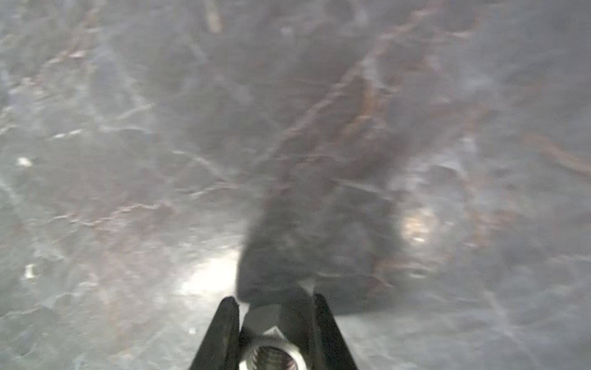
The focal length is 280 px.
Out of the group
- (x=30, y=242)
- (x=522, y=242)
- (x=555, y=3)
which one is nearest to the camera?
(x=555, y=3)

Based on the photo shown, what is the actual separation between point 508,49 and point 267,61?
0.194ft

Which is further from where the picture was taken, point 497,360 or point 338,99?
point 497,360

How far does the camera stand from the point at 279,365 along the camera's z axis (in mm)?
98

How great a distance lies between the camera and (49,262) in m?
0.110

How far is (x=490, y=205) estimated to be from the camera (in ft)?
0.275

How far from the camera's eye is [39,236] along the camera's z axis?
0.348 feet

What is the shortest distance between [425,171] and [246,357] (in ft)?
0.216

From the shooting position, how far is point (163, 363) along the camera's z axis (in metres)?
0.123

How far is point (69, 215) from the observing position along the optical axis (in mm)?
101

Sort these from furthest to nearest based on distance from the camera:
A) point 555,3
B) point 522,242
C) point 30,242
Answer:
point 30,242
point 522,242
point 555,3

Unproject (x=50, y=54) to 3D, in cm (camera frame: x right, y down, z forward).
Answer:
(-7.6, -3.8, 7.9)

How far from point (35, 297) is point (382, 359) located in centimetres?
14.3

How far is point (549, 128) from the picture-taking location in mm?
75

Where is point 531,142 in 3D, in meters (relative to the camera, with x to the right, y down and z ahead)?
(0.060, -0.011, 0.077)

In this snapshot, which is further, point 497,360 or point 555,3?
point 497,360

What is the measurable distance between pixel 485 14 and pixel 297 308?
0.097m

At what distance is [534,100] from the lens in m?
0.073

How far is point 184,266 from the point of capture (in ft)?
0.339

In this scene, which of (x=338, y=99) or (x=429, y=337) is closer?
(x=338, y=99)

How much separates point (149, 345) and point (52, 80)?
0.334 ft

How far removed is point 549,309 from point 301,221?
3.04 inches

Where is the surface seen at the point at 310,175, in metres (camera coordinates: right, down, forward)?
(0.004, -0.003, 0.086)
